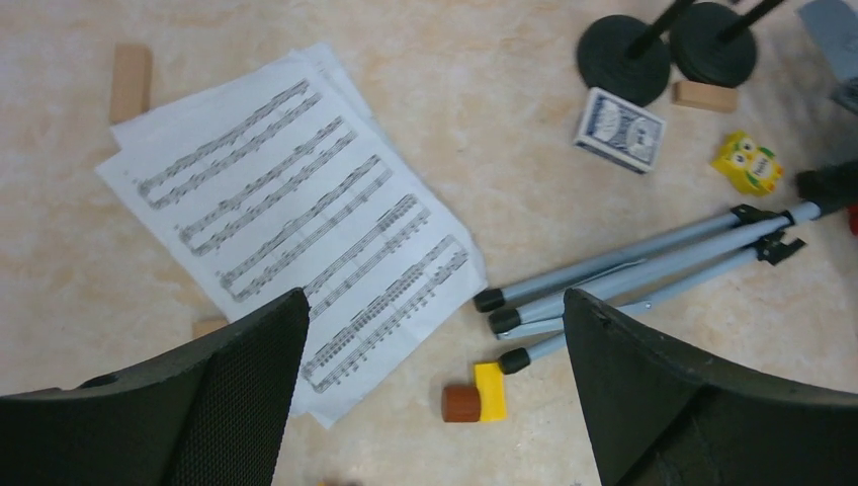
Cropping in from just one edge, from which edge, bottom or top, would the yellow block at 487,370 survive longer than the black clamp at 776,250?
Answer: top
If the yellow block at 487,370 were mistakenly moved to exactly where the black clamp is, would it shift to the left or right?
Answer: right
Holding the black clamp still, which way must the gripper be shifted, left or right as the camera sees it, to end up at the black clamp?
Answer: right
